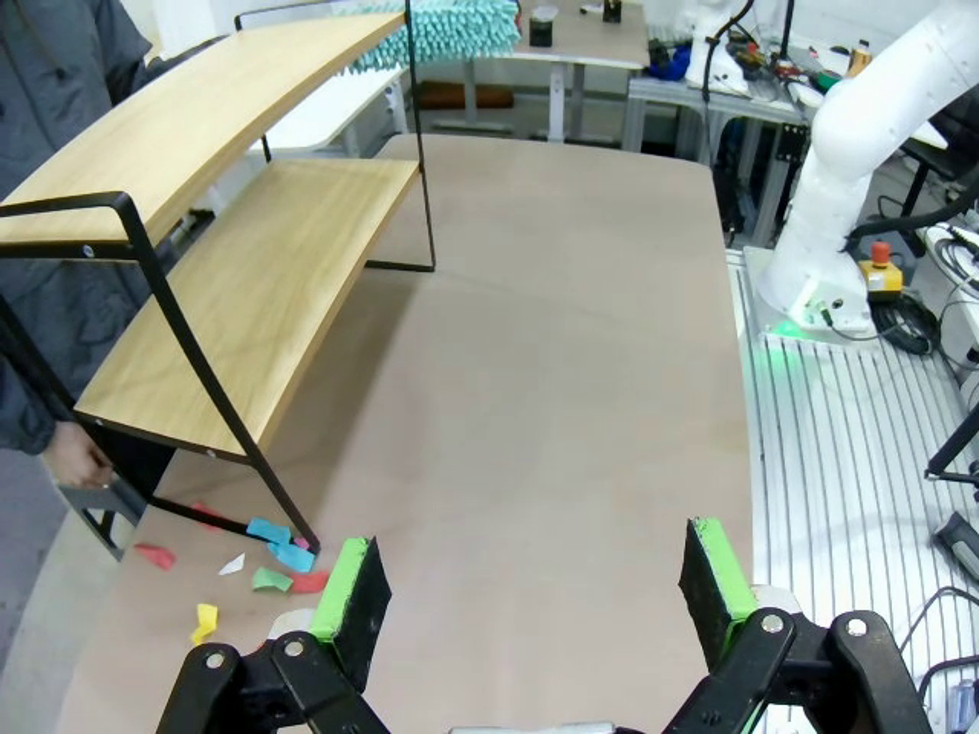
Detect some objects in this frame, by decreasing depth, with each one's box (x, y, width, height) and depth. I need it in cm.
- black cup: [529, 18, 25, 29]; 166.5 cm
- blue paper scrap: [246, 517, 45, 27]; 48.0 cm
- blue paper scrap: [268, 543, 47, 30]; 46.3 cm
- red paper scrap: [133, 543, 43, 27]; 45.6 cm
- red paper scrap: [289, 570, 41, 23]; 44.9 cm
- green paper scrap: [252, 567, 42, 26]; 43.8 cm
- yellow paper scrap: [191, 604, 28, 43]; 41.4 cm

